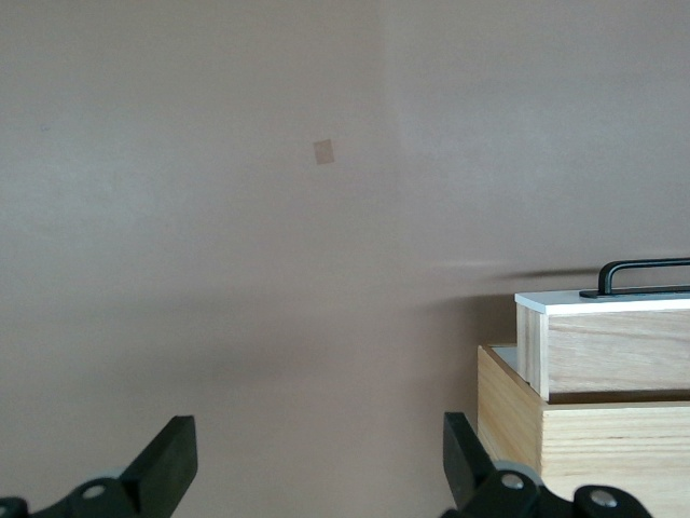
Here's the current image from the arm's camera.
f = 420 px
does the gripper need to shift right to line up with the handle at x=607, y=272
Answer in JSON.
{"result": true}
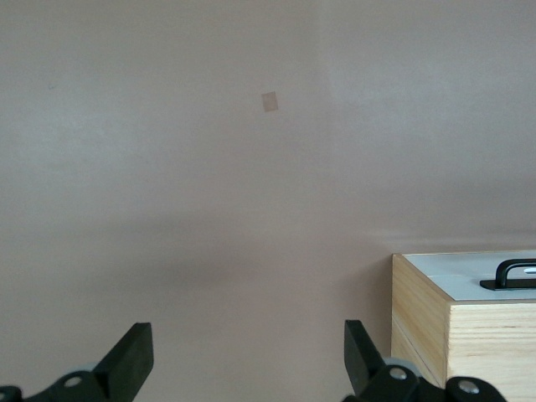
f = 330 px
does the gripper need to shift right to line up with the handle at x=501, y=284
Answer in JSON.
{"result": true}
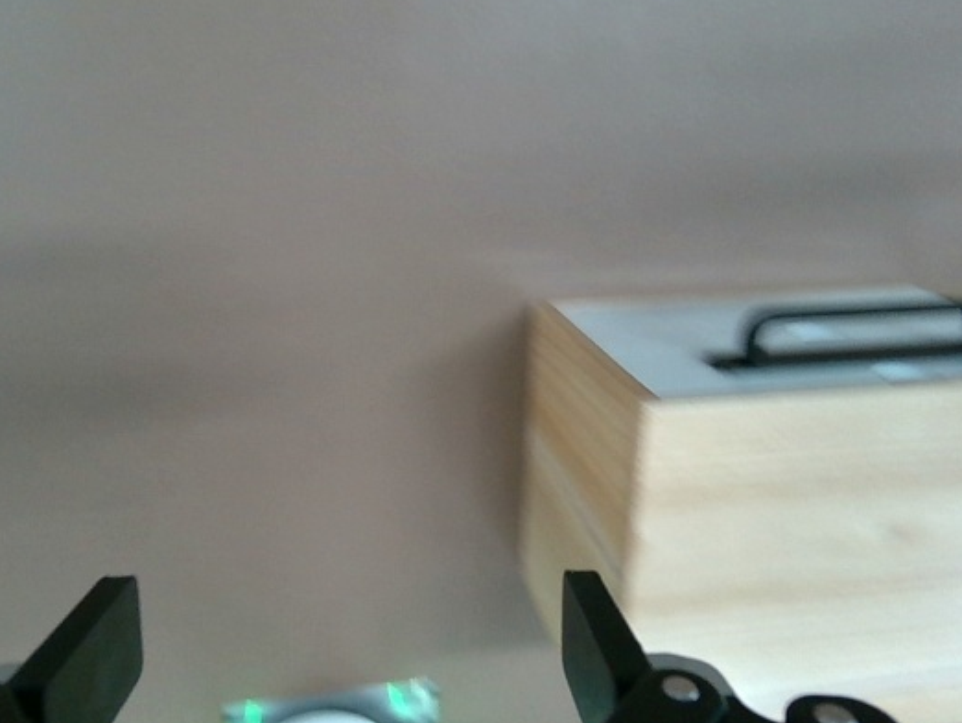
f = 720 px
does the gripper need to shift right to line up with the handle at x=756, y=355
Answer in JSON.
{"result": true}
